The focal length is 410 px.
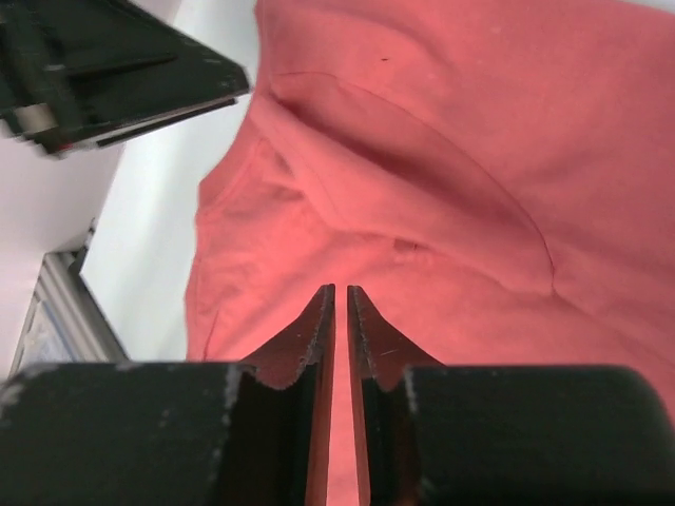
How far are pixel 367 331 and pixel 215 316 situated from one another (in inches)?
11.19

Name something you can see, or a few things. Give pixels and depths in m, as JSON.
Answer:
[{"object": "salmon-red t-shirt", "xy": [475, 158], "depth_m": 0.228}]

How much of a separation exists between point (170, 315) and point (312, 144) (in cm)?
25.5

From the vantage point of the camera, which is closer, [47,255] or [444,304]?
[444,304]

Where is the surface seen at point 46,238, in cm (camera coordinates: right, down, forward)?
(-35.5, -2.8, 46.7)

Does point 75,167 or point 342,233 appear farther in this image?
point 75,167

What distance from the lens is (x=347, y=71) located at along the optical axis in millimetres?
266

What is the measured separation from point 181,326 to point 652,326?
1.248 feet

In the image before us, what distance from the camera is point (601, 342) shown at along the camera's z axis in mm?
201

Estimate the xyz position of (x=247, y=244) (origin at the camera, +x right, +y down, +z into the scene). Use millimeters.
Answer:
(-81, -15, 337)

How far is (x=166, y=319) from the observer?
0.418 meters

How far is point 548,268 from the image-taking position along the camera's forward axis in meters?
0.213

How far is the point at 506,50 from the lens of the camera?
210mm

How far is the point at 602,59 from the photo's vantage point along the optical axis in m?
0.194

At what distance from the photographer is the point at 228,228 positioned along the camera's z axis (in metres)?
0.347

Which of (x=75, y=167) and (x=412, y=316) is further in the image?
(x=75, y=167)

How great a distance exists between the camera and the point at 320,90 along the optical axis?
0.908 feet

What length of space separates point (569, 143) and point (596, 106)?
0.020 metres
